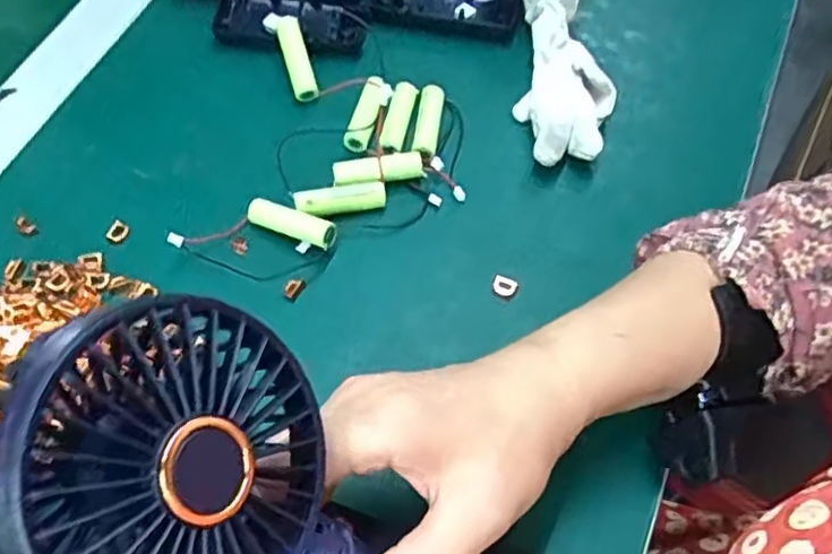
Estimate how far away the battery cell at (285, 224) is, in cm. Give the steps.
Endpoints: (247, 209), (334, 239)
Physical size ~ 4.9 cm
Size in the image = sqrt((334 - 247)**2 + (239 - 209)**2) = 92 px
Focal length ~ 740 px
Distance from the camera = focal length * physical size / size in the image = 740 * 4.9 / 92 = 39.4 cm
